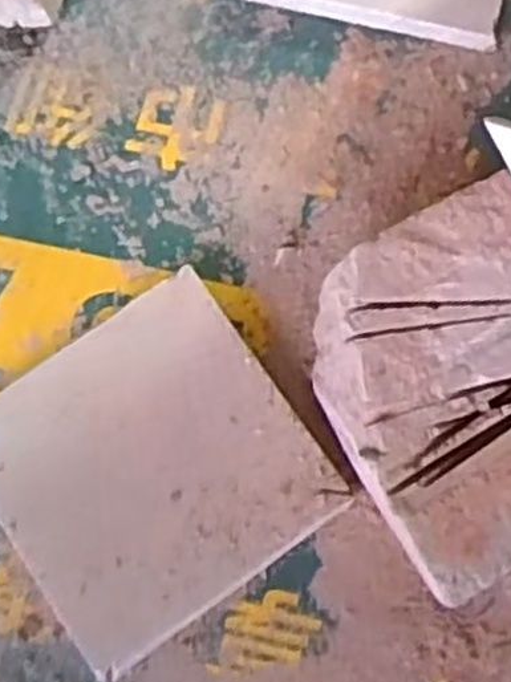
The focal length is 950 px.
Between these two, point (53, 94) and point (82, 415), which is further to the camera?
point (53, 94)

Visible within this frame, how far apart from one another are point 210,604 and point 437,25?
0.222 m

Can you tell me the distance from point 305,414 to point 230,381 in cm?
2.9

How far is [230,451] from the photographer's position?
31.7 centimetres

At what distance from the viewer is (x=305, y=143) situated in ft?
1.147

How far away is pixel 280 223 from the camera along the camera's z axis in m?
0.343

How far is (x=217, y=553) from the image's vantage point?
1.015 feet

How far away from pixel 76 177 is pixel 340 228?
0.100 metres

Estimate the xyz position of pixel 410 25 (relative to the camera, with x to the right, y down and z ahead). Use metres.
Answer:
(0.058, -0.119, 0.350)

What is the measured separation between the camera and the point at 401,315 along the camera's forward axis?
28.4 cm

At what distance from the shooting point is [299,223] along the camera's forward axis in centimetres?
34.3

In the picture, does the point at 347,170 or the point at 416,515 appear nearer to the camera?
the point at 416,515

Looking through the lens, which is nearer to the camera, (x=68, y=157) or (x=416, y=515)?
(x=416, y=515)

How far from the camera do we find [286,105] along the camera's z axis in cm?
35.4

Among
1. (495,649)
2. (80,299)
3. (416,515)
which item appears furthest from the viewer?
(80,299)

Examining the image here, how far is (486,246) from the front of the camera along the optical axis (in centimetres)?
28.7

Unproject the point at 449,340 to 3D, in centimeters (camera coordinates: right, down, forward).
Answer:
(5.8, 0.0, 28.1)

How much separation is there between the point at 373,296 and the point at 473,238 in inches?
1.42

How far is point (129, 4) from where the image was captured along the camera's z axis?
368 mm

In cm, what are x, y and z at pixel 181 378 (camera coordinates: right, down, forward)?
(-2.5, 1.3, 32.5)

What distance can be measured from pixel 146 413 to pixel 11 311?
0.063m

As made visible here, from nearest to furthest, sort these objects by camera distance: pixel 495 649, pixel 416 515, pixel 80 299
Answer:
pixel 416 515, pixel 495 649, pixel 80 299

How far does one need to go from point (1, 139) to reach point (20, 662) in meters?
0.186
